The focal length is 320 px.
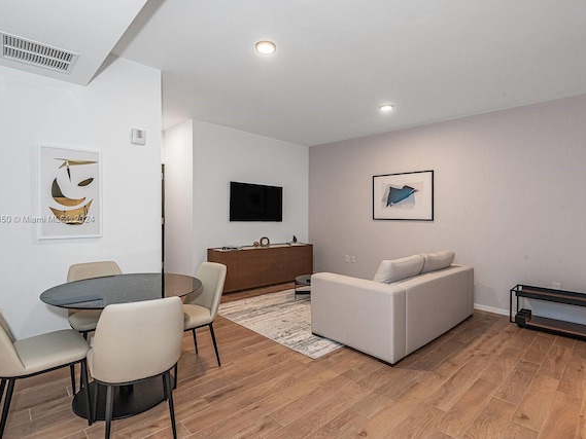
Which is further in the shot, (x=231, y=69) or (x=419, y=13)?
(x=231, y=69)

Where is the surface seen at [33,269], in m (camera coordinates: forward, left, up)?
(2.53, 2.07, -0.40)

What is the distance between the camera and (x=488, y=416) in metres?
2.00

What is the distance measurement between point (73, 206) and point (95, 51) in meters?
1.25

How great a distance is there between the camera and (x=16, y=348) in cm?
190

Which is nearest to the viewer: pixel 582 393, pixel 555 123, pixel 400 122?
pixel 582 393

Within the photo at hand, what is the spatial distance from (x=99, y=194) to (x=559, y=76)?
4526 mm

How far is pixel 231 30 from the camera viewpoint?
2.41 m

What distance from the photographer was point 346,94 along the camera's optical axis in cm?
369

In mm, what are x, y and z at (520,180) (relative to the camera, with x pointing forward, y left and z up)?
(3959, -2835, 489)

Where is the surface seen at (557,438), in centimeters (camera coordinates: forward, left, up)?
(181, -151, -125)

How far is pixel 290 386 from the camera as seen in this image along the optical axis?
7.68 feet

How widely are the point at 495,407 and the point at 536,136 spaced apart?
3.28 m

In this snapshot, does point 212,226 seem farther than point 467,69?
Yes

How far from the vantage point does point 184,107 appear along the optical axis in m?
4.27

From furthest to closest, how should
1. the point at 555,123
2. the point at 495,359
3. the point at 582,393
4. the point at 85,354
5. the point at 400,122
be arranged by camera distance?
the point at 400,122 > the point at 555,123 > the point at 495,359 > the point at 582,393 > the point at 85,354

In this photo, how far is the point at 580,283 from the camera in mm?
3566

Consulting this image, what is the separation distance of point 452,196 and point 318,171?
103 inches

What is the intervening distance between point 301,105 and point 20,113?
2.82m

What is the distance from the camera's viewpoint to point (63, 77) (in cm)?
257

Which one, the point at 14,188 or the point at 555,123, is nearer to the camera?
the point at 14,188

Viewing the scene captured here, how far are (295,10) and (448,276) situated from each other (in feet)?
9.12

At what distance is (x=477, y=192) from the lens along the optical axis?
432 cm
